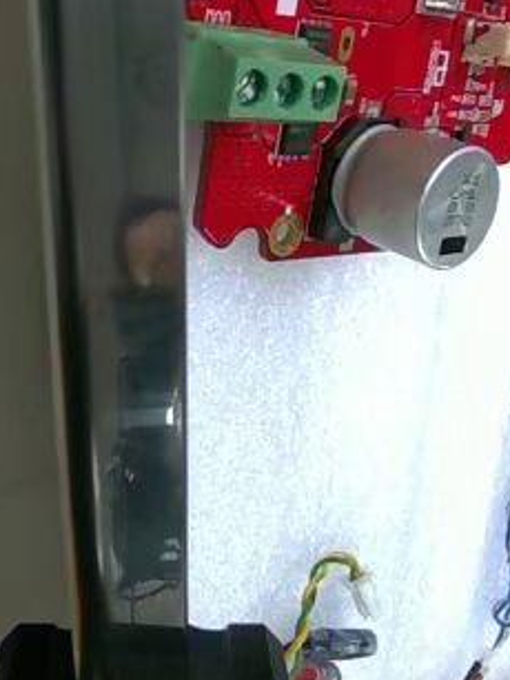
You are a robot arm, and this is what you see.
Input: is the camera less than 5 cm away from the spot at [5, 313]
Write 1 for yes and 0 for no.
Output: 0
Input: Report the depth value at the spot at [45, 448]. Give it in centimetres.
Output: 13.7
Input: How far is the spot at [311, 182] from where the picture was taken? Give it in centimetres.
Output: 15.9
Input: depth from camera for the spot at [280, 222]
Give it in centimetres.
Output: 15.6
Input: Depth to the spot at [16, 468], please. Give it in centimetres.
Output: 13.3
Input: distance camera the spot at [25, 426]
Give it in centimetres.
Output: 13.1
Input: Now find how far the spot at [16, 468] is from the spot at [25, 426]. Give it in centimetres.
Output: 0.7
